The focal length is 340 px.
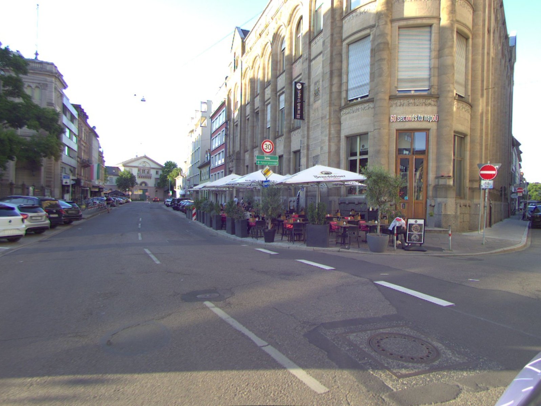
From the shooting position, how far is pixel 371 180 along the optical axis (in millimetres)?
11715

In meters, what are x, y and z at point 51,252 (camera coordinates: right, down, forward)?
(-6.82, 1.47, 10.37)

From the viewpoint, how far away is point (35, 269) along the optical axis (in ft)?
25.6

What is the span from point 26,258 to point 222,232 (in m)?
8.58

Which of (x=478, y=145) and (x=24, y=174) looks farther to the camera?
(x=24, y=174)

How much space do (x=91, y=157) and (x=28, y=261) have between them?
2920 inches

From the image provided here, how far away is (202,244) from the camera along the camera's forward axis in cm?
1240

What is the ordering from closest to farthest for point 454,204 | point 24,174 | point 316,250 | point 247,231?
point 316,250 < point 247,231 < point 454,204 < point 24,174

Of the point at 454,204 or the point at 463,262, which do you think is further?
the point at 454,204

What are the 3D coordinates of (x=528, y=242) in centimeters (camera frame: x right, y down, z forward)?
(1095, 162, 1439)

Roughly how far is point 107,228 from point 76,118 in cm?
5333

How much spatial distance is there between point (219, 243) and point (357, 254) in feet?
17.7

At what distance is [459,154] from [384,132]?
17.8ft

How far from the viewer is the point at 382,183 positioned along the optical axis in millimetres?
11082

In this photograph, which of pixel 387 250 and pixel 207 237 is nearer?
pixel 387 250

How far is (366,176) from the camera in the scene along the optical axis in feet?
40.8

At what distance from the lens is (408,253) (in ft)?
36.5

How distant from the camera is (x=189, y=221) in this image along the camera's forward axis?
2429 centimetres

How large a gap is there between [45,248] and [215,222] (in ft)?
27.6

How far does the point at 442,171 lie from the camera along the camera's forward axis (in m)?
17.9

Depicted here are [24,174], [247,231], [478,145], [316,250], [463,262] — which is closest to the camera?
[463,262]

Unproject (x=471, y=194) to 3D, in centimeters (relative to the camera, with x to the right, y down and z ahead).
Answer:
(1165, -51, 1963)

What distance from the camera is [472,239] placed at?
14.3 metres
